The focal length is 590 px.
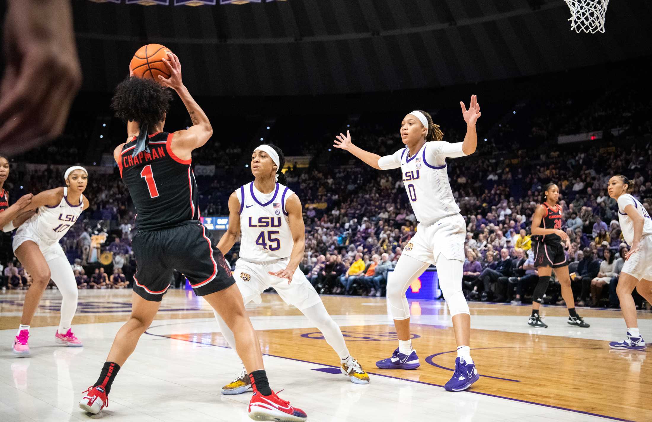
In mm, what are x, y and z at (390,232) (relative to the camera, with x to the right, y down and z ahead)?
(2123, 709, 19234)

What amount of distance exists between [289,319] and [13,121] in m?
9.28

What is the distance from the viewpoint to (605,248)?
12328 mm

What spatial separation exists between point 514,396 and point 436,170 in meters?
1.91

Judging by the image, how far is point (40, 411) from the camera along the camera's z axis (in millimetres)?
3559

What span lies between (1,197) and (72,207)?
2.34ft

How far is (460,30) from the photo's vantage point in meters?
22.8

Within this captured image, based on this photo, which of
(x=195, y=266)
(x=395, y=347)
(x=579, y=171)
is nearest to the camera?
(x=195, y=266)

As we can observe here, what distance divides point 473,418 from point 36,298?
4793 millimetres

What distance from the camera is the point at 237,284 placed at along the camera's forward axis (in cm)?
438

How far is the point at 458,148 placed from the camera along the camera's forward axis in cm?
473

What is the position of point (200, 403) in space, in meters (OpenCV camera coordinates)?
(-0.83, 1.27, 3.88)

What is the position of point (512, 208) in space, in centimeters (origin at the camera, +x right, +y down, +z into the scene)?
(602, -8, 1897)

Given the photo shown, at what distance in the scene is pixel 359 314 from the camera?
10844 mm

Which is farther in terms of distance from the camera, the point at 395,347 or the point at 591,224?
the point at 591,224

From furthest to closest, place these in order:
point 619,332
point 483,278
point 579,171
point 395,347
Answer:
point 579,171 → point 483,278 → point 619,332 → point 395,347

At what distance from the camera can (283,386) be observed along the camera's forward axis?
174 inches

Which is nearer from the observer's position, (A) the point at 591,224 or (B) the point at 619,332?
(B) the point at 619,332

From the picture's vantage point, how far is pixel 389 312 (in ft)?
36.6

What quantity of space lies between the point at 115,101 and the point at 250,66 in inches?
926

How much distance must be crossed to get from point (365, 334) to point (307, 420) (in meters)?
4.38

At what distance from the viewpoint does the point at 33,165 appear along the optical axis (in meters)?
27.0

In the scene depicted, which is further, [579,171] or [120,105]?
[579,171]
